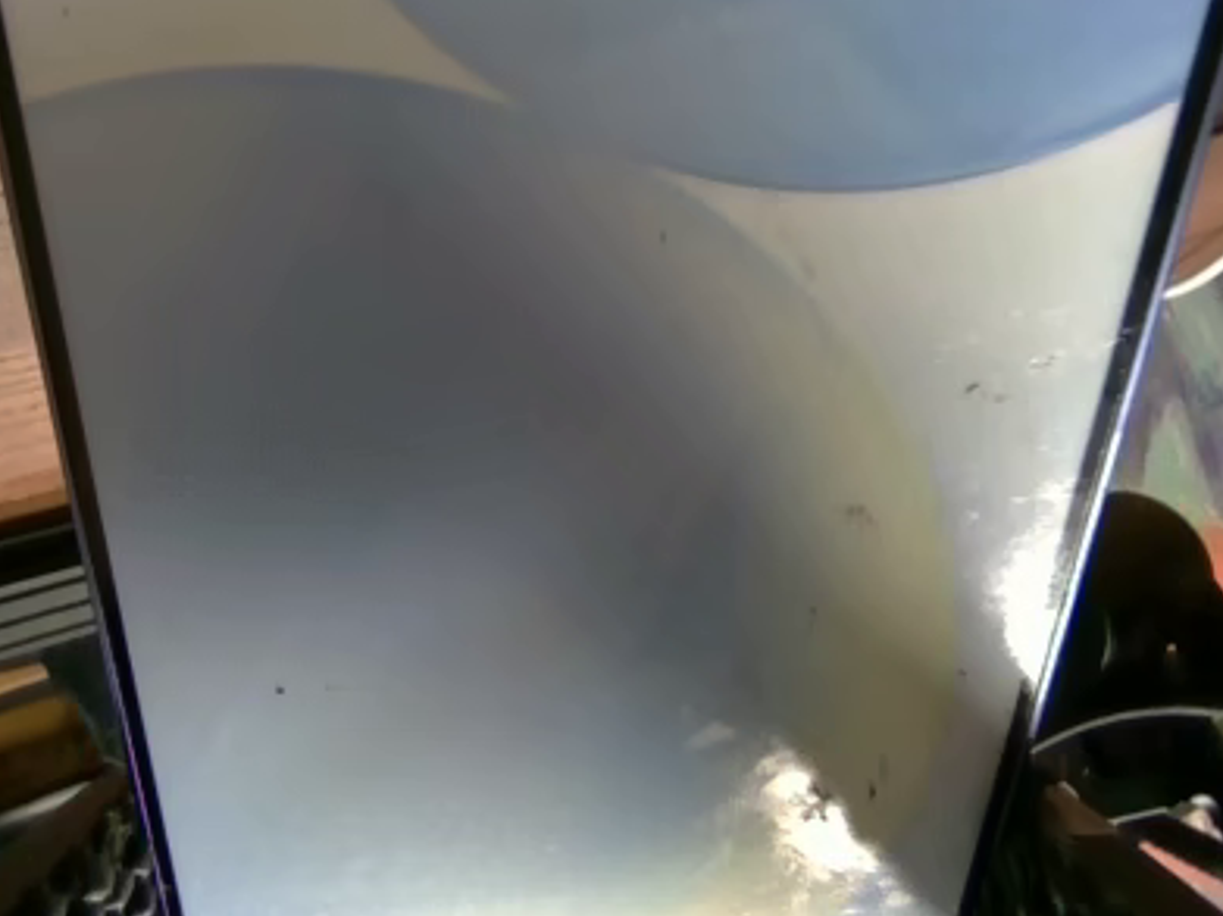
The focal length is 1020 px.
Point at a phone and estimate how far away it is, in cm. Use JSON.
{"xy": [595, 232], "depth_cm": 6.6}
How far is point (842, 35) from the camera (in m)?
0.062
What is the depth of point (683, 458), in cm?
7.4
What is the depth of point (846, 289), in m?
0.069
